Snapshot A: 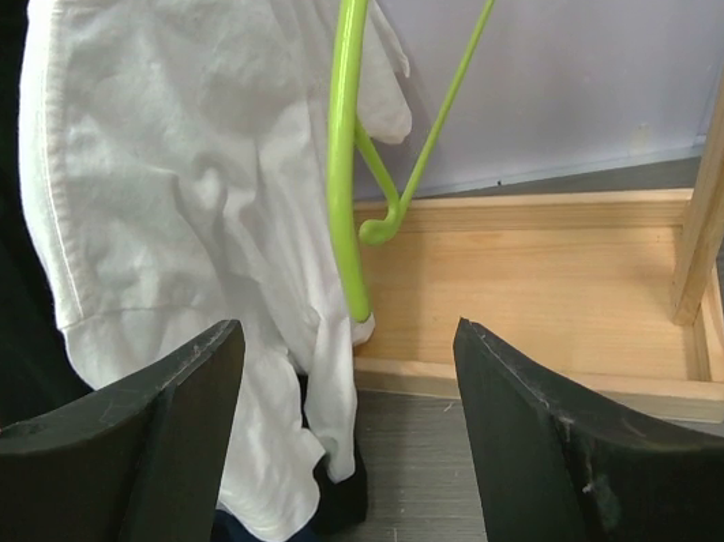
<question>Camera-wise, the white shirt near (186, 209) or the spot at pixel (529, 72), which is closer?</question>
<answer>The white shirt near (186, 209)</answer>
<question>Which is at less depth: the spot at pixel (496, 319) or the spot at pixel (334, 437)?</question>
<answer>The spot at pixel (334, 437)</answer>
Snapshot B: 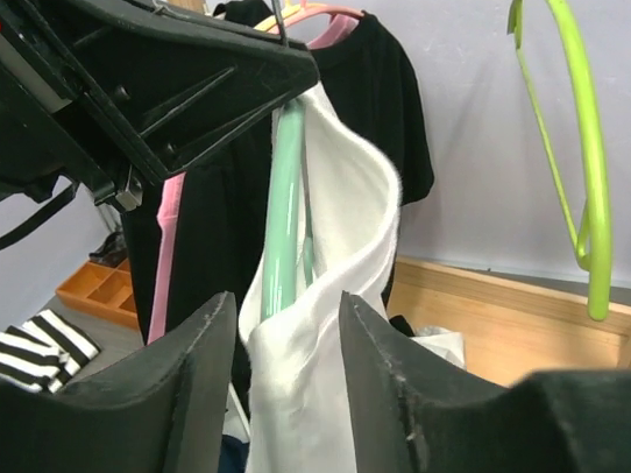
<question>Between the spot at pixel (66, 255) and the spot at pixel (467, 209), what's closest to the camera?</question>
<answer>The spot at pixel (467, 209)</answer>
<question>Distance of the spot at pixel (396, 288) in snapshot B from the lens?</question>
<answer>80.9 cm</answer>
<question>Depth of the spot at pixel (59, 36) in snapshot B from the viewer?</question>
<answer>14.9 cm</answer>
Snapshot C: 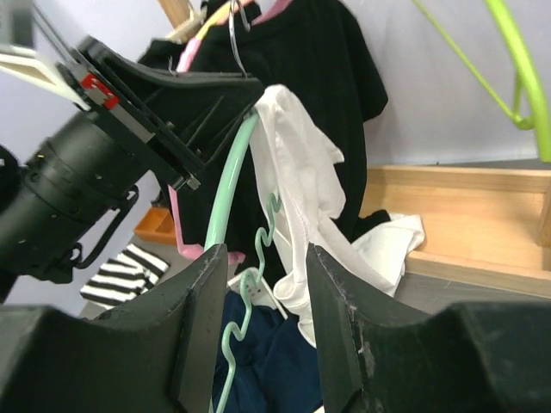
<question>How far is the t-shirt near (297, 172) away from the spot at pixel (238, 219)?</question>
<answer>17.2 cm</answer>
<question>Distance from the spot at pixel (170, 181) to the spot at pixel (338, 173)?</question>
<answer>44.9 cm</answer>
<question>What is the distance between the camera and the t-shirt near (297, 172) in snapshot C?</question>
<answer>33.4 cm</answer>
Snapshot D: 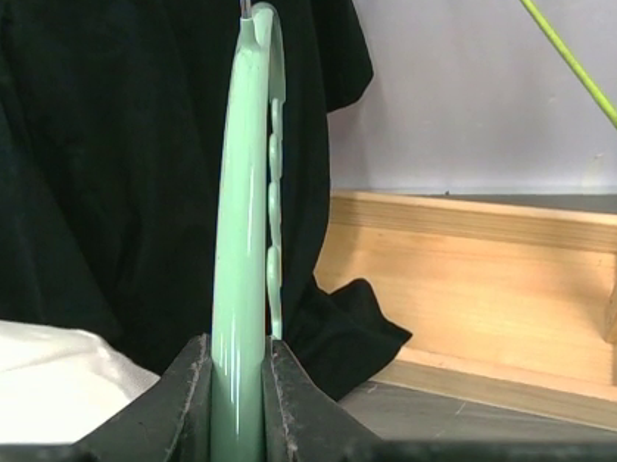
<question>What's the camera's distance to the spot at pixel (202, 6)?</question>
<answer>46.4 cm</answer>
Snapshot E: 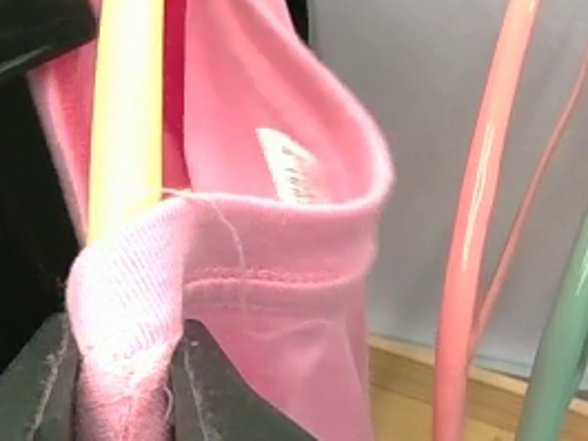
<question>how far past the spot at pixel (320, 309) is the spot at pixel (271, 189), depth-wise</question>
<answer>3.0 cm</answer>
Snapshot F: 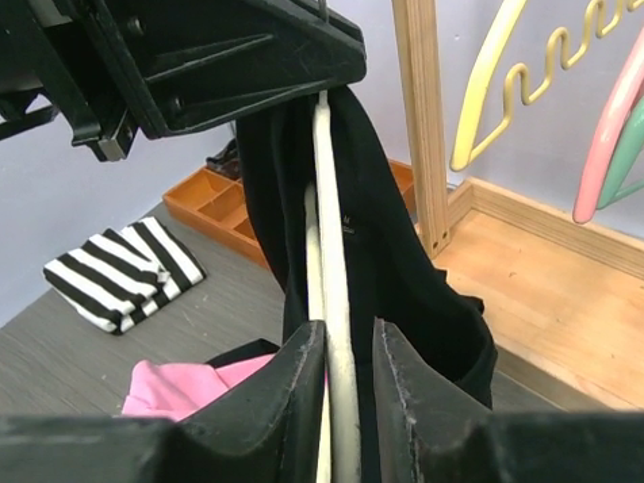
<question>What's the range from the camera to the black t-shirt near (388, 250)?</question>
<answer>24.8 cm</answer>
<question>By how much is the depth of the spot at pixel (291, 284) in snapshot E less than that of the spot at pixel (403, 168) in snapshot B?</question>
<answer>47.2 cm</answer>
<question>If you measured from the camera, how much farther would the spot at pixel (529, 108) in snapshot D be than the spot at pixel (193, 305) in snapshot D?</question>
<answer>26.5 cm</answer>
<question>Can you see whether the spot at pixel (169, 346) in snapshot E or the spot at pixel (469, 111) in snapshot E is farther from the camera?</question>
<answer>The spot at pixel (469, 111) in snapshot E</answer>
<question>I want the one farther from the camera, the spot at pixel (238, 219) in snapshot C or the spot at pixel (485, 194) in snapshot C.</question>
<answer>The spot at pixel (485, 194) in snapshot C</answer>
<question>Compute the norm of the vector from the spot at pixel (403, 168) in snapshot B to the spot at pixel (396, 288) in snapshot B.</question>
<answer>25.3 cm</answer>
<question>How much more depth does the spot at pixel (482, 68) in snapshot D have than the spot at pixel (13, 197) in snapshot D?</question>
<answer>38.1 cm</answer>
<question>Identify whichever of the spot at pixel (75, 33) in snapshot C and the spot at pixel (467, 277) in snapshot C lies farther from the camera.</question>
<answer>The spot at pixel (75, 33) in snapshot C</answer>
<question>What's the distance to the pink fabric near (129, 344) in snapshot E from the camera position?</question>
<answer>11.9 cm</answer>
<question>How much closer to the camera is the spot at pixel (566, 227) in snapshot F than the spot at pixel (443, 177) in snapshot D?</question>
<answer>14.7 cm</answer>
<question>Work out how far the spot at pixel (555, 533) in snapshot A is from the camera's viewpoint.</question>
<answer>7.7 cm</answer>
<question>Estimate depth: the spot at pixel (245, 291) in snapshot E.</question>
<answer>15.8 cm</answer>
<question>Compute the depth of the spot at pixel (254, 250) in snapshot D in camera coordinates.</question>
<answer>13.6 cm</answer>
